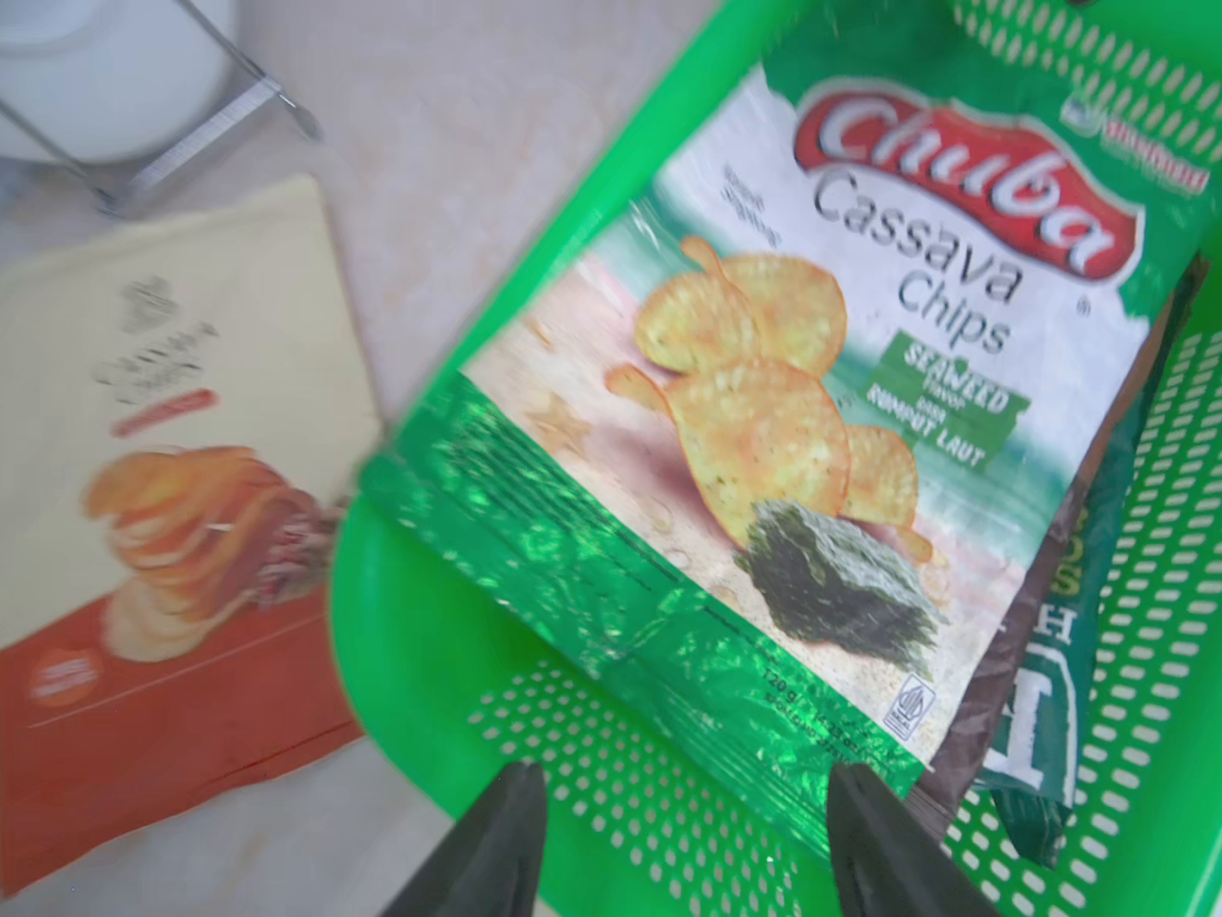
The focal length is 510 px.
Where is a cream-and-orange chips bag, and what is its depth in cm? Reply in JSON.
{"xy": [170, 390], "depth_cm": 25.4}
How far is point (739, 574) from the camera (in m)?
0.16
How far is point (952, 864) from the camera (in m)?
0.07
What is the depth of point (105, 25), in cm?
23.5
